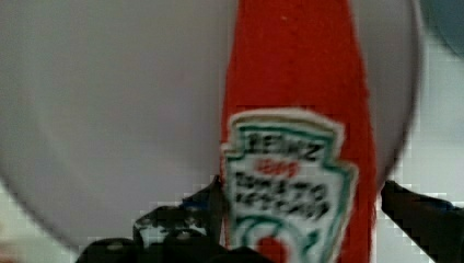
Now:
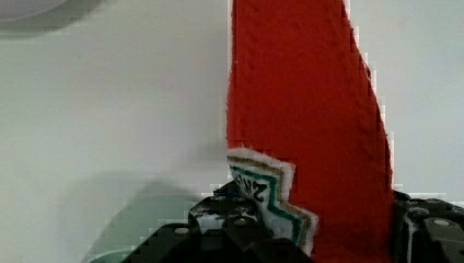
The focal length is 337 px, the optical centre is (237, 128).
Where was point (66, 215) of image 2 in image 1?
out of view
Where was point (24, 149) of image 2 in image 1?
out of view
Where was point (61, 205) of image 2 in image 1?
out of view
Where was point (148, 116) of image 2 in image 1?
out of view
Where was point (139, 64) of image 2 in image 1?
out of view
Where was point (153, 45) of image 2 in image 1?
out of view
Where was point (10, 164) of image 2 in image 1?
out of view
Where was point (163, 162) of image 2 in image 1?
out of view
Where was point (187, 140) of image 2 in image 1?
out of view
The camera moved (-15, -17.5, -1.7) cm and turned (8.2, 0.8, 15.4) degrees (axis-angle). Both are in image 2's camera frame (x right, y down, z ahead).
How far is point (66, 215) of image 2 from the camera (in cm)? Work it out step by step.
In image 1: out of view, so can't triangulate
Depth by eye ~ 23.9 cm
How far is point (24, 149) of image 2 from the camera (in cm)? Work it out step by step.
In image 1: out of view, so can't triangulate
Depth by eye ~ 25.1 cm
